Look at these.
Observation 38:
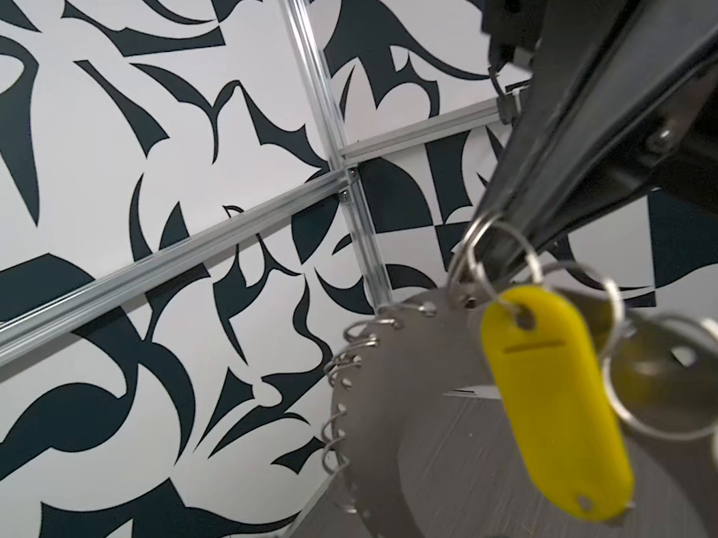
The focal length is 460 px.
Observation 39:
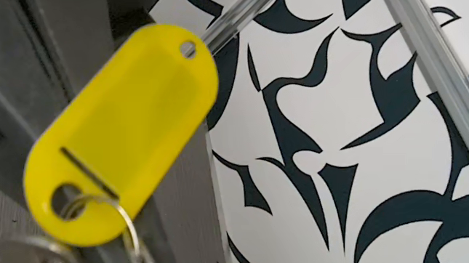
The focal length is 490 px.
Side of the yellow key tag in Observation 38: right.
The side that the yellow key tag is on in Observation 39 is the left.
